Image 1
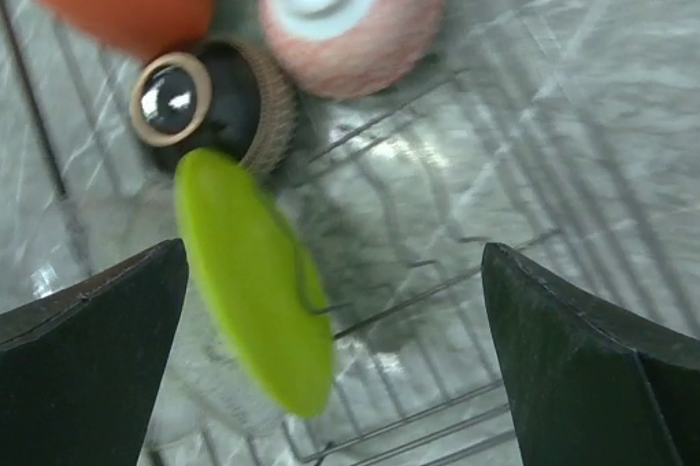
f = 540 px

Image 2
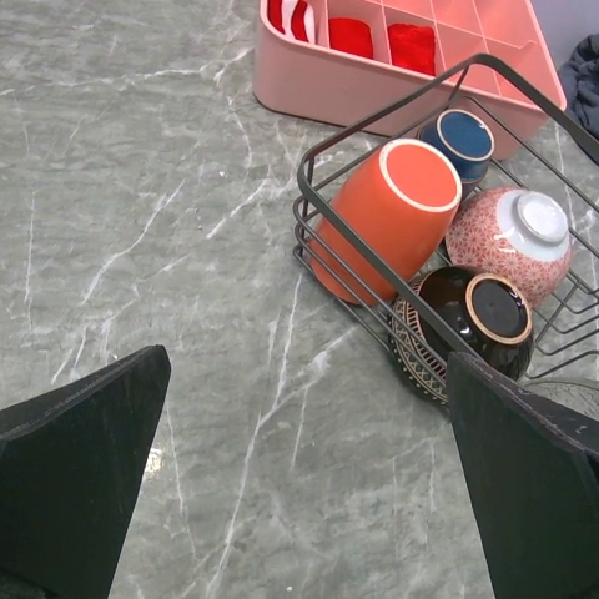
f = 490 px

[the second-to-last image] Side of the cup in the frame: left.
